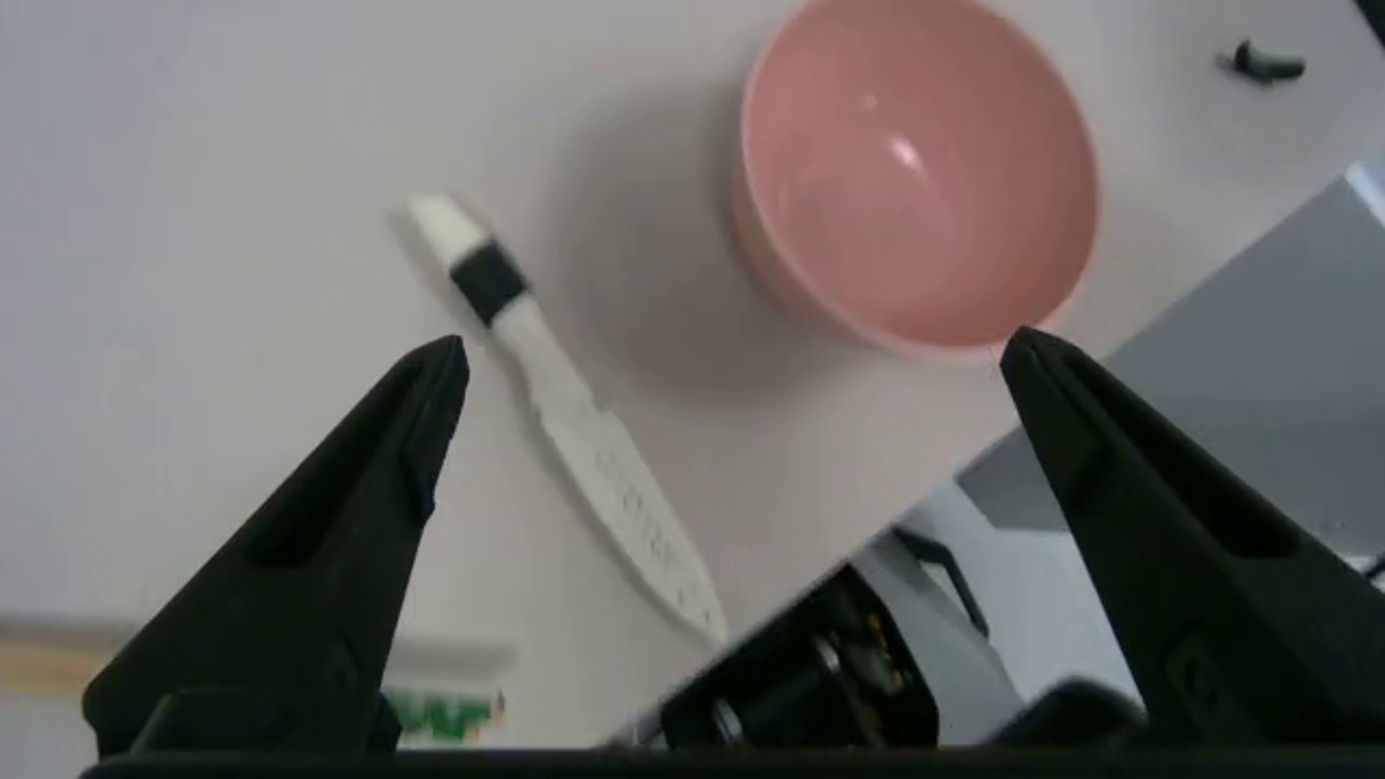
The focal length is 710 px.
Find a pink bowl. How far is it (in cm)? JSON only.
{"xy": [914, 167], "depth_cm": 33.0}
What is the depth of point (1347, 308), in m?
0.516
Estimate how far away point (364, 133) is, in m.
0.291
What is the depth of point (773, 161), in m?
0.314
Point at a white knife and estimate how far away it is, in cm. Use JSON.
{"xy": [576, 423], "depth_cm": 28.6}
